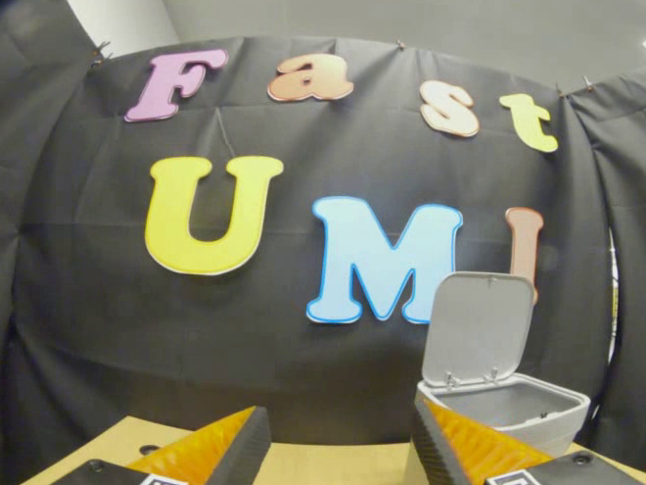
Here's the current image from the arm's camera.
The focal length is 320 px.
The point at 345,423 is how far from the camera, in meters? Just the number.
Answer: 0.669
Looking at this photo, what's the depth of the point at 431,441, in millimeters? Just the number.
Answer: 93
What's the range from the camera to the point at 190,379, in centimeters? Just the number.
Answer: 66.3
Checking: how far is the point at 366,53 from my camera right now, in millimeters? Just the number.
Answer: 939
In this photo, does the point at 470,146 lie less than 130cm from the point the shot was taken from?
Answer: yes
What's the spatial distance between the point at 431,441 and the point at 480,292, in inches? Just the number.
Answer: 17.8
